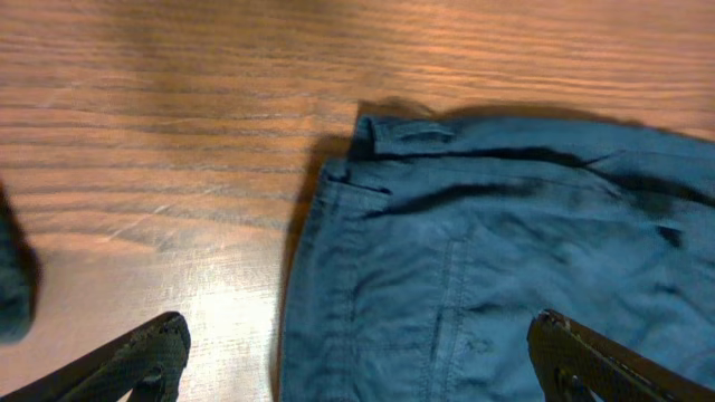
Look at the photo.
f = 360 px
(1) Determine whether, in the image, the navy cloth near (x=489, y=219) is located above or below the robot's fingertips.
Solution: above
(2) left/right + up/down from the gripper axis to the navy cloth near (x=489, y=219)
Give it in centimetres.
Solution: right by 8.5 cm, down by 4.3 cm
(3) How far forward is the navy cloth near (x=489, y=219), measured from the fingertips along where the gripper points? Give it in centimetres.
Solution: about 13.9 cm
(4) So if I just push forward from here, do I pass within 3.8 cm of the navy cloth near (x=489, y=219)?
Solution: no
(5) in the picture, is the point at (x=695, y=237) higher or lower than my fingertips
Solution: higher
